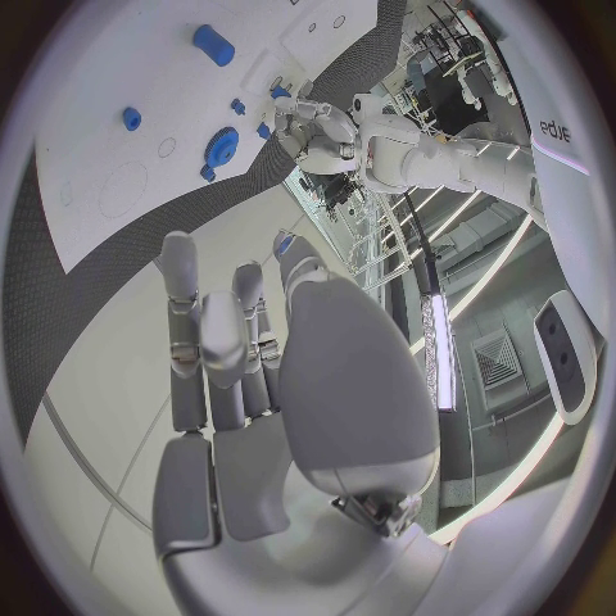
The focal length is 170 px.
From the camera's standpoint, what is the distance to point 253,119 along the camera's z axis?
215mm

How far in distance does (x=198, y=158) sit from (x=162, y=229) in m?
0.131

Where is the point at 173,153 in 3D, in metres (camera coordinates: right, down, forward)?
(-0.155, -0.151, 0.143)

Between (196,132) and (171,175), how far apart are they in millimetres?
59

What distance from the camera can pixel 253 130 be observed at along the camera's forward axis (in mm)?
242

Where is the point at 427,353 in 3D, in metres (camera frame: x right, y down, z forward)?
(0.464, 0.134, 0.533)

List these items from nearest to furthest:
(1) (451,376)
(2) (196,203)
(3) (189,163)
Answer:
(3) (189,163) → (2) (196,203) → (1) (451,376)

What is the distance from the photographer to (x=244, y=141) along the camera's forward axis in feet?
0.828

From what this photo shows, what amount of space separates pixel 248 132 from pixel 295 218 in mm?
1224

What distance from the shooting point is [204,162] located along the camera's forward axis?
0.211 metres

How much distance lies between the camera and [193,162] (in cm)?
18.9

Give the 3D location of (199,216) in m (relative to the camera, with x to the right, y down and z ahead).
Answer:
(-0.246, -0.177, 0.352)

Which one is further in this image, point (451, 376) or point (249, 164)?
point (451, 376)

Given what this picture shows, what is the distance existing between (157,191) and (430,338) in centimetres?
82.0

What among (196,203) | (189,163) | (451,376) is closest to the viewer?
(189,163)

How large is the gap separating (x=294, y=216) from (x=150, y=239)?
1.295 meters

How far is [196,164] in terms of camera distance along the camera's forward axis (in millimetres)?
201

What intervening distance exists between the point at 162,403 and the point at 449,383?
152.8cm

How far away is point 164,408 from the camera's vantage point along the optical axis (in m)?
0.872

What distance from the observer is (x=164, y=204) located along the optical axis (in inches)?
8.02

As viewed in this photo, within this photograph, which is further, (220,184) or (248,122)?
(220,184)

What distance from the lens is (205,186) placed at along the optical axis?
10.89 inches
